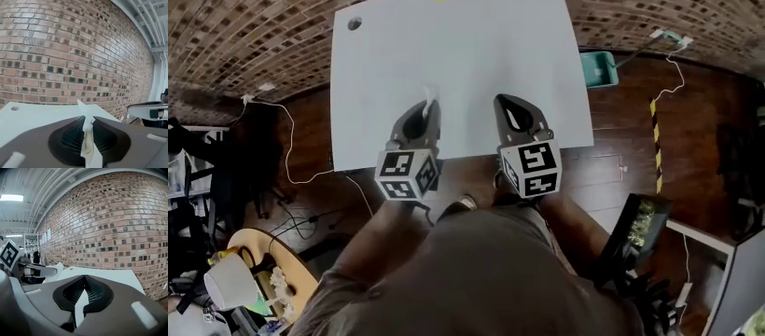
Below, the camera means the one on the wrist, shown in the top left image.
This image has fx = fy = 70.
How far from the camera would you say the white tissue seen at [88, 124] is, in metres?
0.099 m.
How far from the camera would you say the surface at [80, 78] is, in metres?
0.580 m.
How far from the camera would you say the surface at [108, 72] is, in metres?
0.712 m.
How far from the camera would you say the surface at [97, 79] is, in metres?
0.665 m.
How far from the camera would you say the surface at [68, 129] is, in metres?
0.063 m.
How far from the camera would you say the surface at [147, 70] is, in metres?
1.397 m.
